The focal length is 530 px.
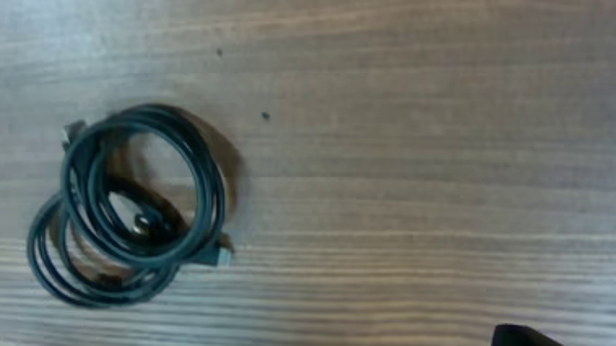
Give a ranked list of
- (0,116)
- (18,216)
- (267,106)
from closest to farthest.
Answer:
(267,106), (0,116), (18,216)

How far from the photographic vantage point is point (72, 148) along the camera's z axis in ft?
0.966

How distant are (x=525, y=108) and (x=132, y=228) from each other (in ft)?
0.816

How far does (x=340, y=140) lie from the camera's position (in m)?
0.306

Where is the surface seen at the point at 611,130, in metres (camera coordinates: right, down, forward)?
(0.153, -0.022, 0.285)

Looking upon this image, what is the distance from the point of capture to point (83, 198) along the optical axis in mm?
313

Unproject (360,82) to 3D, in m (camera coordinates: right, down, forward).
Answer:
(0.028, -0.050, 0.292)

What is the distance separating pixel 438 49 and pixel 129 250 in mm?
209

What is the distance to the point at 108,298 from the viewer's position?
35.5 cm

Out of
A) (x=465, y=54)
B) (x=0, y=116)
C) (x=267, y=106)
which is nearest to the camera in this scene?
(x=465, y=54)

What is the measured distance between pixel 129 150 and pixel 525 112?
0.230 meters

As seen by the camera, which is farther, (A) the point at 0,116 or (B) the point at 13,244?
(B) the point at 13,244

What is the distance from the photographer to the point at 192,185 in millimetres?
328

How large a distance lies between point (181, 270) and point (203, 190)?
0.084m

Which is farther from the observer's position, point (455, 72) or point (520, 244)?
point (520, 244)

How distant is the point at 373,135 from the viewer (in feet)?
0.991

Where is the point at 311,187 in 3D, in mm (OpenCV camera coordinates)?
(1, 9, 318)

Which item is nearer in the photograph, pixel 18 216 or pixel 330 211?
pixel 330 211

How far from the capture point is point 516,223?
31.0 centimetres

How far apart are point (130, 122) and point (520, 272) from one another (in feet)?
0.790

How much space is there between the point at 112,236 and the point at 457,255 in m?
0.205

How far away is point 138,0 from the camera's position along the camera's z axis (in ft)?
0.956

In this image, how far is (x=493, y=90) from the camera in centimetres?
28.5
